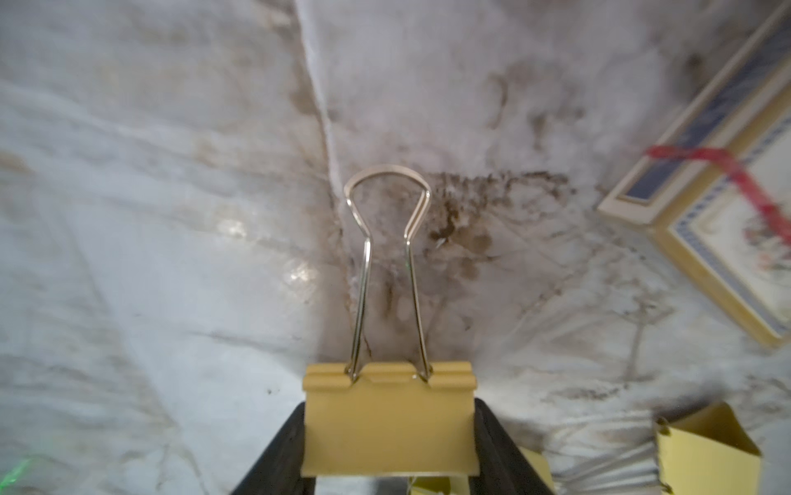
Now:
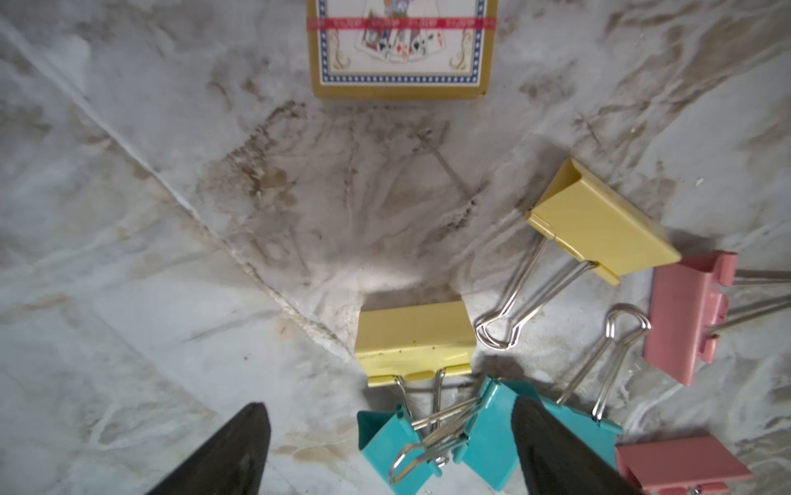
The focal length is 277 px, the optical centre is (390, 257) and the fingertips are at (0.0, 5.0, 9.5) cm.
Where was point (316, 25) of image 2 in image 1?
[726, 167]
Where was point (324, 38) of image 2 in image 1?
[719, 188]
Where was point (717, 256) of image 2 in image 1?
out of view
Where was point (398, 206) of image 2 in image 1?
[566, 349]
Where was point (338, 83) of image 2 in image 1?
[684, 243]
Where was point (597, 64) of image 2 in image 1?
out of view
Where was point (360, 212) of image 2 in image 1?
[528, 331]
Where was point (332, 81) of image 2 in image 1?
[682, 235]
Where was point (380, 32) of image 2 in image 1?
[767, 228]
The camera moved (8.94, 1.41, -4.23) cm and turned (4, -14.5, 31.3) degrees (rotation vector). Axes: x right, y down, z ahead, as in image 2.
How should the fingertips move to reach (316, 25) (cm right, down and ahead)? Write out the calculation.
Match in image 1: (726, 167)
Lens distortion: small
Corrected for the turn = (726, 167) rotated by (-4, 14.5, -31.3) degrees = (797, -83)
Disparity in x = 797 - 316 = 481 px
Pixels from centre = 797 - 390 = 407 px
Depth = (focal length * move right - pixels from centre * move ahead) / disparity = (277 * 8.94 - 407 * (-4.23)) / 481 = (2476.38 - (-1721.61)) / 481 = 4197.99 / 481 = 8.7 cm
Right of the camera ≈ -2.3 cm
Down from the camera ≈ -6.8 cm
Offset = (right, down, depth) - fingertips = (-2.3, -6.8, 8.7) - (0.0, 5.0, 9.5) = (-2.3, -11.8, -0.8) cm
Is that point where the fingertips would close? no
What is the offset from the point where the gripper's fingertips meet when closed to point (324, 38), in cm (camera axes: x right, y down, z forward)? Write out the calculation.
Match in image 1: (719, 188)
Lens distortion: small
Corrected for the turn = (719, 188) rotated by (-4, 14.5, -31.3) degrees = (806, -56)
Disparity in x = 806 - 324 = 482 px
Pixels from centre = 806 - 390 = 416 px
Depth = (focal length * move right - pixels from centre * move ahead) / disparity = (277 * 8.94 - 416 * (-4.23)) / 482 = (2476.38 - (-1759.68)) / 482 = 4236.06 / 482 = 8.8 cm
Right of the camera ≈ -2.1 cm
Down from the camera ≈ -6.5 cm
Offset = (right, down, depth) - fingertips = (-2.1, -6.5, 8.8) - (0.0, 5.0, 9.5) = (-2.1, -11.5, -0.7) cm
Is that point where the fingertips would close? no
